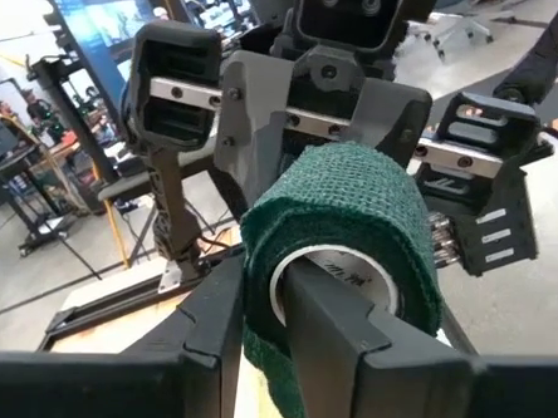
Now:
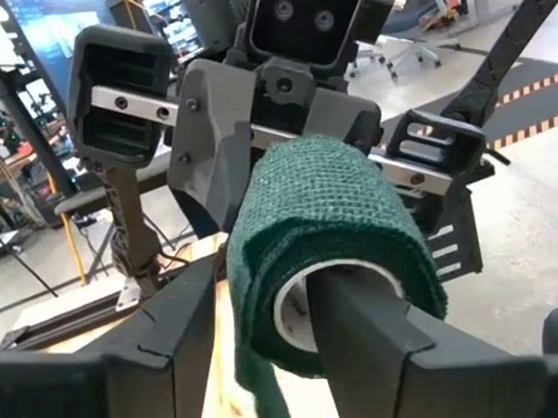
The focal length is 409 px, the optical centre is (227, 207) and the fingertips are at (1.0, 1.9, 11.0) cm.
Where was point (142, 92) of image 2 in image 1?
[195, 81]
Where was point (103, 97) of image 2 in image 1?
[160, 87]
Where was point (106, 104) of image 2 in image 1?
[163, 94]
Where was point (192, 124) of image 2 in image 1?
[235, 112]
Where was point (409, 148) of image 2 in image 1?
[458, 130]
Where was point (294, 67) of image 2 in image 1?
[338, 54]
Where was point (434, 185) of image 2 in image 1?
[483, 167]
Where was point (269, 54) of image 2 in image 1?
[316, 40]
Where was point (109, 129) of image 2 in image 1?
[168, 116]
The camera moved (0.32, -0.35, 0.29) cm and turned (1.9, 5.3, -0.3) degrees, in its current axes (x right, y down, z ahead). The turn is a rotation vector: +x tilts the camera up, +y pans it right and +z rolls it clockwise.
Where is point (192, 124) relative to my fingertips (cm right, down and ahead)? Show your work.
Same point in image 1: (235, 112)
Lens distortion: small
With the camera's turn undone = (235, 112) rotated by (-1.9, -5.3, 0.3) degrees = (198, 126)
Shift in x = 198 - 192 = 6 px, too small to triangulate
Depth ≈ 17.5 cm
Right of the camera = (x - centre x) · depth / focal length = (192 - 227) · 17.5 / 409 = -1.5 cm
Down from the camera = (y - centre y) · depth / focal length = (124 - 207) · 17.5 / 409 = -3.6 cm
From the fingertips = (right, down, depth) - fingertips = (-1.5, -3.6, 17.5) - (1.0, 1.9, 11.0) = (-2.5, -5.5, 6.5) cm
Is that point where the fingertips would close? no
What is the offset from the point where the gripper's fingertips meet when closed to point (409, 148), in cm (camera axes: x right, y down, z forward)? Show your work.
Same point in image 1: (458, 130)
Lens distortion: small
With the camera's turn undone = (458, 130) rotated by (-1.9, -5.3, 0.3) degrees = (410, 148)
Shift in x = 410 - 409 = 1 px, too small to triangulate
Depth ≈ 20.0 cm
Right of the camera = (x - centre x) · depth / focal length = (409 - 227) · 20.0 / 409 = 8.9 cm
Down from the camera = (y - centre y) · depth / focal length = (148 - 207) · 20.0 / 409 = -2.9 cm
From the fingertips = (right, down, depth) - fingertips = (8.9, -2.9, 20.0) - (1.0, 1.9, 11.0) = (7.9, -4.8, 9.0) cm
Is that point where the fingertips would close? no
